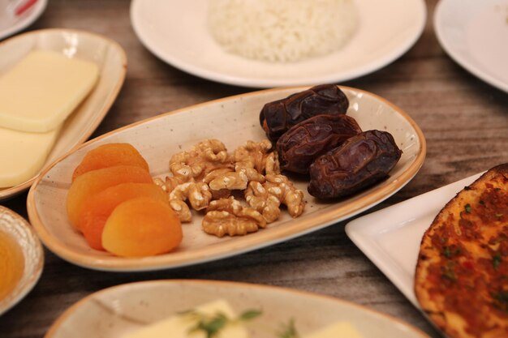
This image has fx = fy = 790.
[request] What is the longest dimension of the nut near (231, 218), in cm? Digits only.
[reply] 2.8
[request] Grasp planning: width of the nut near (231, 218), in cm? Digits only.
[reply] 1.8
[request] How much does the dark date near (354, 164) measure along its longest side, in cm? Digits only.
[reply] 4.6
[request] What gripper opening do I need for the dark date near (354, 164), in cm? Digits only.
[reply] 2.3
[request] dist the dark date near (354, 164) to the dried apricot near (109, 204), in cm? Digits only.
[reply] 11.4
[request] How long is it, the dried apricot near (109, 204), in cm? Digits only.
[reply] 3.8
